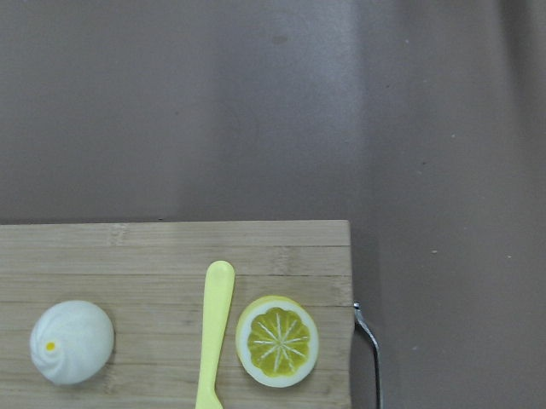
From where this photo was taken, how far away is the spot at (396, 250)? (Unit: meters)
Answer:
0.313 m
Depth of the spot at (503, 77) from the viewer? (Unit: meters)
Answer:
0.327 m
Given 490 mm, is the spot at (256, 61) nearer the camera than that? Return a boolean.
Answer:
true
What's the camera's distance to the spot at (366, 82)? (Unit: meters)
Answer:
0.339 m
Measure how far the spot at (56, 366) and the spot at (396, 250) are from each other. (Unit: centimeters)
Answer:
26.4 cm
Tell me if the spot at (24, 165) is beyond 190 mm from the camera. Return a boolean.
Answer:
true
